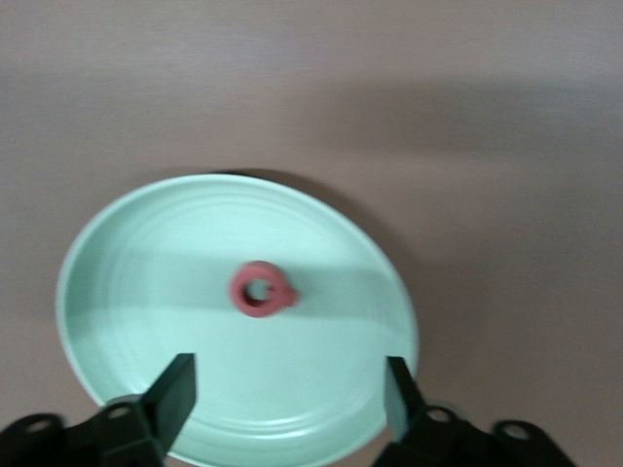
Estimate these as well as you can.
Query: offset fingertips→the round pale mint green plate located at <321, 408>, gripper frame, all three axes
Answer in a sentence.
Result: The arm brings its fingertips to the round pale mint green plate located at <321, 408> by translating the gripper 1.5 centimeters to the right, 5.6 centimeters down and 7.7 centimeters forward.
